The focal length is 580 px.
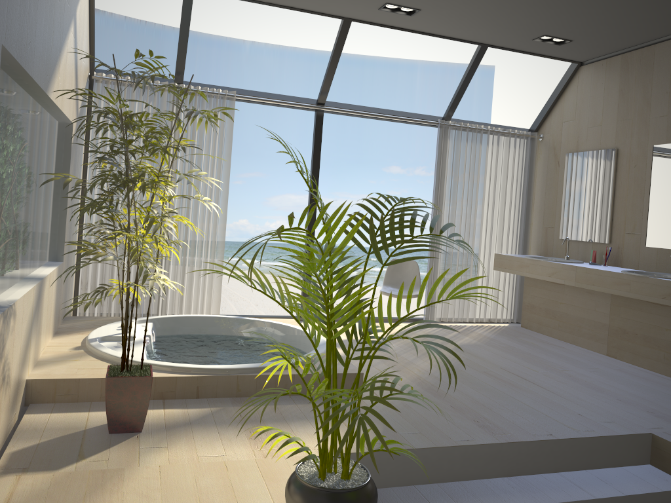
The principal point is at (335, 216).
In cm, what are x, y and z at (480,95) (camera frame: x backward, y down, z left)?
(-1630, -341, -408)

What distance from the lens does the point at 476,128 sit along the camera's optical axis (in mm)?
6034

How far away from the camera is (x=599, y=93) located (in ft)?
18.2

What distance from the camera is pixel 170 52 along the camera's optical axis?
14904 mm

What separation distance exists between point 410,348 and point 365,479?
3.04m

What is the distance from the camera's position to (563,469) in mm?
2981

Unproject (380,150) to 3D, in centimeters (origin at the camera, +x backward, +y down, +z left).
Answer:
(-1627, -185, -126)

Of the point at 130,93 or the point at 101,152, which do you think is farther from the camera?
the point at 130,93

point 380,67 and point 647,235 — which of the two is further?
point 380,67

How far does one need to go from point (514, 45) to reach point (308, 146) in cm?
1092

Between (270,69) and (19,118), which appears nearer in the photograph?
(19,118)

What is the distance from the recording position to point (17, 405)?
107 inches

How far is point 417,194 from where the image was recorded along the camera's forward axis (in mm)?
16327

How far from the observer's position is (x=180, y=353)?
13.2 feet

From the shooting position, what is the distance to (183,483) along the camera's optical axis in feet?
7.25

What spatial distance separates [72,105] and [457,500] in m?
3.36

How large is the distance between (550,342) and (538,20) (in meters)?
2.92

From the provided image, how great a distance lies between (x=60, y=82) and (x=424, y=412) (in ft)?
9.15

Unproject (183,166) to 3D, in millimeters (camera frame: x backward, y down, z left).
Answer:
(-5111, -441, 1337)

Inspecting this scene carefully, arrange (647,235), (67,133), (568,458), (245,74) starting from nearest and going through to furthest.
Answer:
(568,458), (67,133), (647,235), (245,74)

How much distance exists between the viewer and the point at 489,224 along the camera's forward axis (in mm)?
6162

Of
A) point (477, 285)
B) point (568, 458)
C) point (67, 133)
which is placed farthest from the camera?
point (477, 285)

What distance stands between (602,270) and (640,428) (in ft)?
5.50
